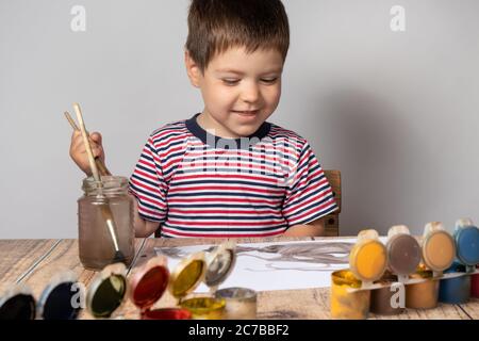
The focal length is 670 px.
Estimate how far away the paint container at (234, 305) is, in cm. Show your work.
Edges: (214, 295), (256, 295)
Actual span ≈ 3.8 cm
Span in the image = 256 - 214 = 42 px
Distance from the camera = focal length * actual span / span in the image = 670 * 3.8 / 42 = 60.6 cm
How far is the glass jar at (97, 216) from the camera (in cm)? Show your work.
Edges: (103, 175), (106, 265)
Actual span ≈ 11.7 cm
Span in the image = sqrt((106 - 103)^2 + (265 - 175)^2) = 90 px
Distance from the camera = focal length * actual span / span in the image = 670 * 11.7 / 90 = 87.1 cm
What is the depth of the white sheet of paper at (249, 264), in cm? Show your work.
Edges: (153, 250), (354, 240)
Actual span ≈ 26.6 cm
Span in the image = sqrt((354 - 153)^2 + (250 - 240)^2) = 201 px
Distance from the camera = focal length * actual span / span in the image = 670 * 26.6 / 201 = 88.7 cm
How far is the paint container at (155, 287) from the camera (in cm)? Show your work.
Edges: (155, 257), (183, 319)
Actual span ≈ 6.0 cm
Span in the image = sqrt((183 - 155)^2 + (319 - 257)^2) = 68 px
Distance from the camera = focal length * actual span / span in the image = 670 * 6.0 / 68 = 59.1 cm
